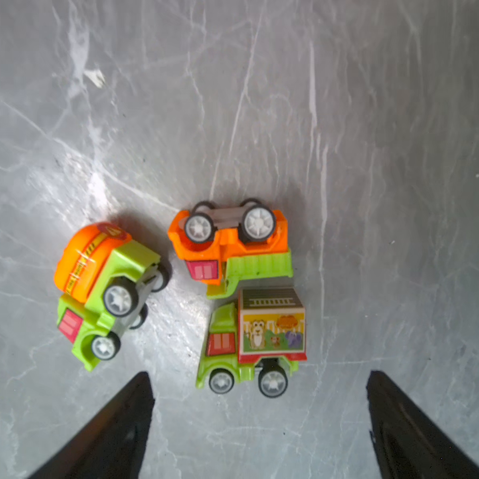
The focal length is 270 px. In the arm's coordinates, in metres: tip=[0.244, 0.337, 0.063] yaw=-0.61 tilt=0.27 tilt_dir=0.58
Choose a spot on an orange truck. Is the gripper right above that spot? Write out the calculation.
Orange truck: at (230, 244)
Going straight down, the gripper lands at: (257, 348)
Gap right in the image: about -0.011 m
Gap up in the image: about 0.044 m
Image right, in the arm's axes = (cos(yaw), sin(yaw)) = (cos(-0.61), sin(-0.61)) = (0.820, -0.573)
Image up, in the arm's axes = (-sin(yaw), cos(yaw)) = (0.573, 0.820)
Move = gap right * image right + gap up * image up = -0.011 * (0.820, -0.573) + 0.044 * (0.573, 0.820) = (0.016, 0.042) m
Target = tip + move = (0.244, 0.337) + (0.016, 0.042) = (0.260, 0.379) m
Distance to move = sqrt(0.016^2 + 0.042^2) = 0.045 m
Lined up (within 0.02 m)? 0.045 >= 0.02, so no
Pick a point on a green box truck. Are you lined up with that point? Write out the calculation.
Green box truck: at (250, 344)
Going straight down, the gripper lands at: (257, 348)
Gap right in the image: about -0.003 m
Gap up in the image: about 0.002 m
Image right, in the arm's axes = (cos(yaw), sin(yaw)) = (cos(-0.61), sin(-0.61)) = (0.820, -0.573)
Image up, in the arm's axes = (-sin(yaw), cos(yaw)) = (0.573, 0.820)
Move = gap right * image right + gap up * image up = -0.003 * (0.820, -0.573) + 0.002 * (0.573, 0.820) = (-0.001, 0.003) m
Target = tip + move = (0.244, 0.337) + (-0.001, 0.003) = (0.243, 0.340) m
Distance to move = sqrt((-0.001)^2 + 0.003^2) = 0.003 m
Lined up (within 0.02 m)? 0.003 < 0.02, so yes
